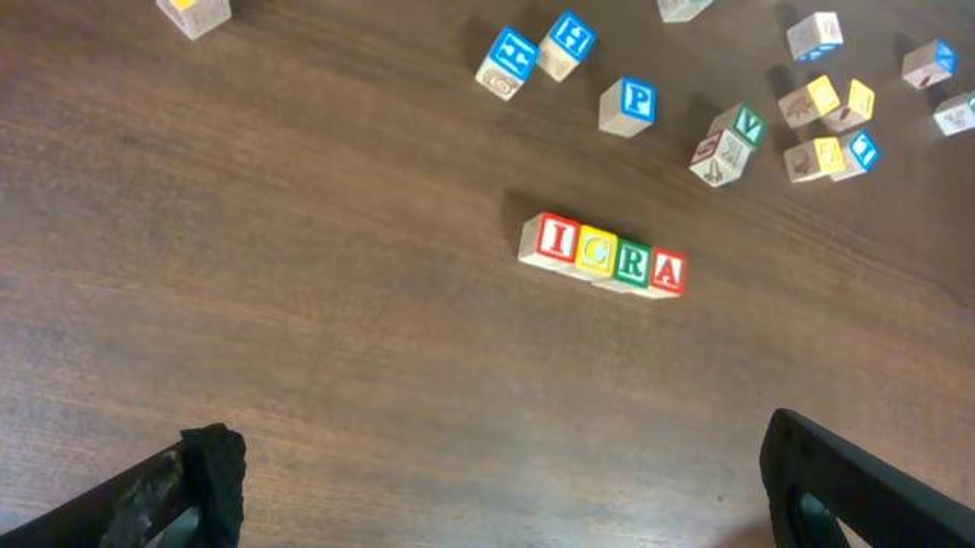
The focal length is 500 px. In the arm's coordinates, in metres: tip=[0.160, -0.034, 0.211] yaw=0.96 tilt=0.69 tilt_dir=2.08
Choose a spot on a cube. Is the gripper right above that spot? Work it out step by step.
Cube: pixel (668, 273)
Where the gripper would land: (361, 379)
Error right in the image: about 0.210 m
Error up in the image: about 0.075 m
Image right, in the arm's axes = (cos(yaw), sin(yaw)) = (cos(0.96), sin(0.96)) = (0.574, 0.819)
Image up, in the arm's axes = (-sin(yaw), cos(yaw)) = (-0.819, 0.574)
Move = error right * image right + error up * image up = 0.210 * (0.574, 0.819) + 0.075 * (-0.819, 0.574) = (0.059, 0.215) m
Goal = tip + move = (0.160, -0.034) + (0.059, 0.215) = (0.219, 0.181) m
Length of the move = sqrt(0.059^2 + 0.215^2) = 0.223 m
Lined up (within 0.02 m)? 0.223 >= 0.02, so no
